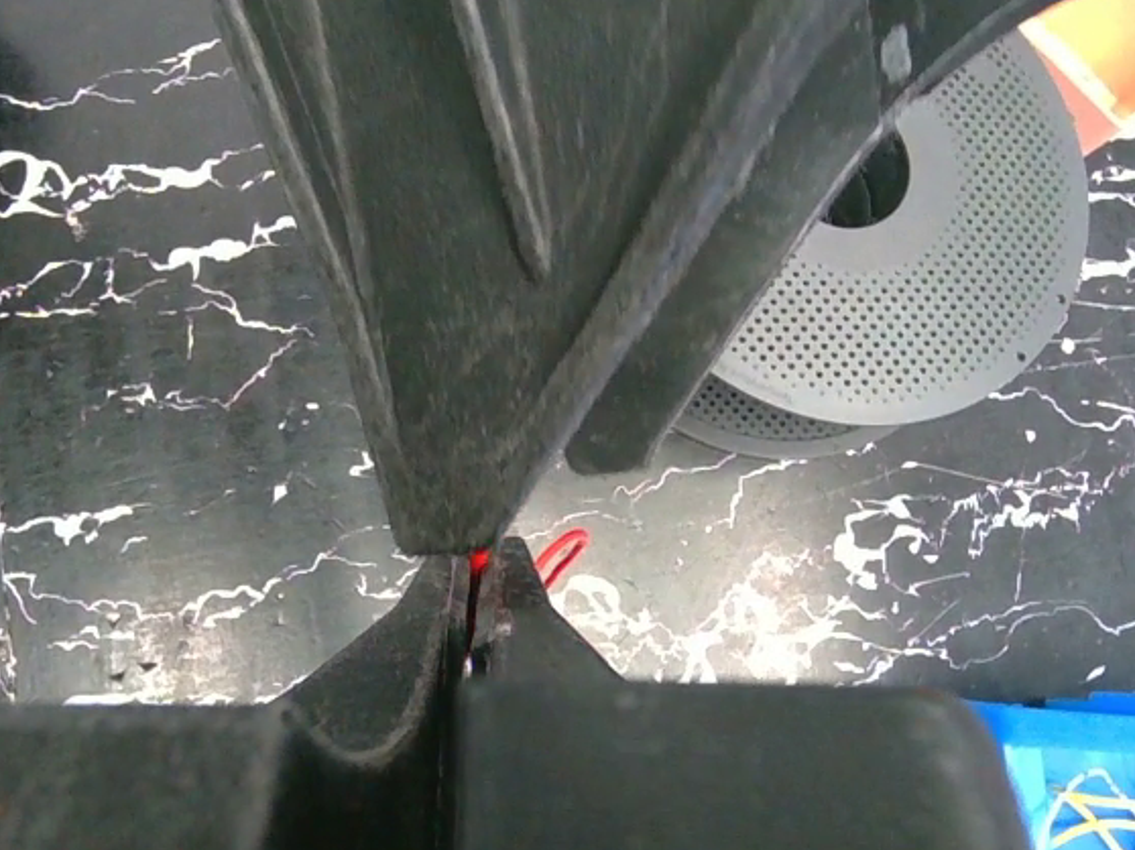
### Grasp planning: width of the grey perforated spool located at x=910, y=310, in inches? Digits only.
3

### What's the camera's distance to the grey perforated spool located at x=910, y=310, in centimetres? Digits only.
31

